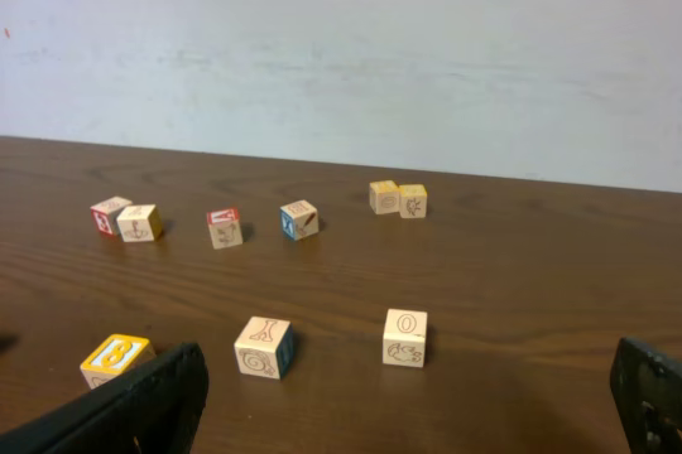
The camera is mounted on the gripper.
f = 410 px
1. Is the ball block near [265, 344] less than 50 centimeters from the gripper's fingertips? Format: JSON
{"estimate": true}
